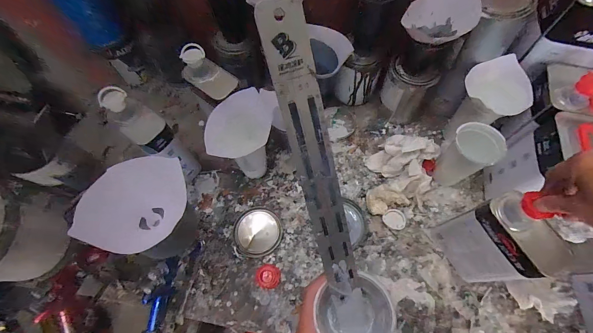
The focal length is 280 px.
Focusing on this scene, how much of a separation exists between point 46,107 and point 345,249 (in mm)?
638

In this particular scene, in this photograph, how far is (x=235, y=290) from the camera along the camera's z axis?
0.53m

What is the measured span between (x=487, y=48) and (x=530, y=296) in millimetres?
450

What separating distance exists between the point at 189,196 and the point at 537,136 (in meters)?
0.67

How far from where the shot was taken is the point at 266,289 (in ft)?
1.72

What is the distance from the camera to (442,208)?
57.9 cm

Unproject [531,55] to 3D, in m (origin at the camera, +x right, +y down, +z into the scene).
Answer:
(0.438, -0.207, 0.513)

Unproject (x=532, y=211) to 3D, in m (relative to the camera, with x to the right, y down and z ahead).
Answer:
(0.293, 0.056, 0.342)

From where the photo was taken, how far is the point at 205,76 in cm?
50.7

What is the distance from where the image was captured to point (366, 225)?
55.5cm

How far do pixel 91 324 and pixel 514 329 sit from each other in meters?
0.76

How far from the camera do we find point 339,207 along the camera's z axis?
0.25m

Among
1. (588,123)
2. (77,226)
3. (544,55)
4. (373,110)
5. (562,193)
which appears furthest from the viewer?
(373,110)

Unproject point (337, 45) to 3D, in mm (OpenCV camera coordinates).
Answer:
(87, -255, 580)

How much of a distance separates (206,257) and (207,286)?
0.05 meters

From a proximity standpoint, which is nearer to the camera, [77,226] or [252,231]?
[77,226]

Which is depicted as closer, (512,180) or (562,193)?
(562,193)

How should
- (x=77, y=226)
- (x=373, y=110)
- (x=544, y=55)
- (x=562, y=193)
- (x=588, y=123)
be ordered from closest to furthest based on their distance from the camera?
1. (x=77, y=226)
2. (x=562, y=193)
3. (x=588, y=123)
4. (x=544, y=55)
5. (x=373, y=110)

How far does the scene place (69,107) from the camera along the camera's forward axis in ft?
1.96

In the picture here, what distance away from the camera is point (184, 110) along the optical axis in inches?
28.54

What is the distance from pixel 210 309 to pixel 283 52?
1.637ft

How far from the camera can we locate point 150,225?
1.237 feet
